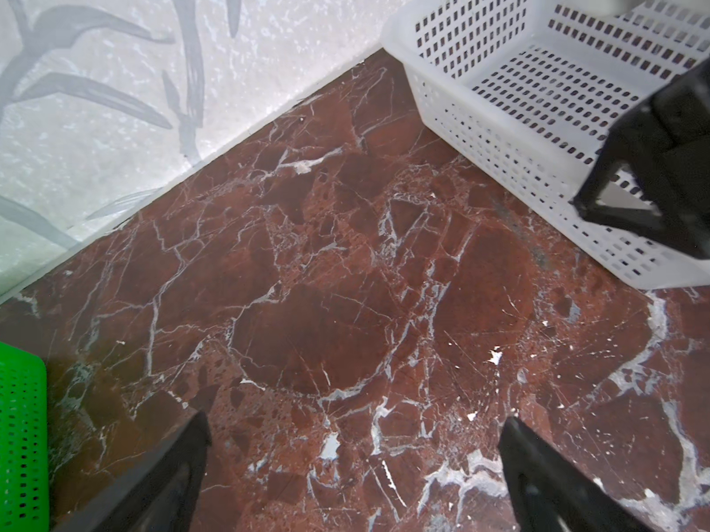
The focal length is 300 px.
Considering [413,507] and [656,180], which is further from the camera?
[413,507]

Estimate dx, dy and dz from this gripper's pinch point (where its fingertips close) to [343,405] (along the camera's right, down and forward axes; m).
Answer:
(-0.009, 0.064, 0.169)

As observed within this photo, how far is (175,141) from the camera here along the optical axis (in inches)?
16.19

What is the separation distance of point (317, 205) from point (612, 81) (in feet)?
1.182

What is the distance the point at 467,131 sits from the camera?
284 millimetres

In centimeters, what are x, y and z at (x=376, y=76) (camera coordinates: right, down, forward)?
(3.1, -25.1, 42.2)

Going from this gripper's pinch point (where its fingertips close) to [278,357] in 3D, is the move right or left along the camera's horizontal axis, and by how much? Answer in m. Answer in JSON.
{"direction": "left", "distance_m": 0.072}

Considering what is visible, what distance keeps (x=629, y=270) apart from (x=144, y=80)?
523mm

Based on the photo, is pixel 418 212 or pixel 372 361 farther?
pixel 418 212

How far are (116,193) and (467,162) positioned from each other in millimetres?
464

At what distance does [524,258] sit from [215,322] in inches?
12.48

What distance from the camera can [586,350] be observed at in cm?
24.7

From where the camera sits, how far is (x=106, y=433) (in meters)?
0.291

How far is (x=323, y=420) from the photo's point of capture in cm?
26.1

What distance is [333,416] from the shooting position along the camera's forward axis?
0.261 meters

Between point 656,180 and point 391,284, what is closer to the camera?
point 656,180

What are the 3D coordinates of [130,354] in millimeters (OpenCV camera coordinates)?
(-242, 90, 320)

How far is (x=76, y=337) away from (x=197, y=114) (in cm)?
29.7

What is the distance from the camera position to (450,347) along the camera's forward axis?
266mm

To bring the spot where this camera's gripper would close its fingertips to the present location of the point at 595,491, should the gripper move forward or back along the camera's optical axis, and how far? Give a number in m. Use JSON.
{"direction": "back", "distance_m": 0.030}

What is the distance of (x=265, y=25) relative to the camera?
15.00 inches

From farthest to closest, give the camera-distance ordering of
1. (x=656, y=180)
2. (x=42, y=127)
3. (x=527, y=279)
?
(x=42, y=127) > (x=527, y=279) > (x=656, y=180)

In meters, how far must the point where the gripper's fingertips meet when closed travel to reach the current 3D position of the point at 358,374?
0.181

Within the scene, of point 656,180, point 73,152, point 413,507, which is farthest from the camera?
point 73,152

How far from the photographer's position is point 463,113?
0.269 m

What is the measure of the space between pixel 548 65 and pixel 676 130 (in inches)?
13.11

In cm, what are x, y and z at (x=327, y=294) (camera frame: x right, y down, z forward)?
(-2.8, 2.7, 30.7)
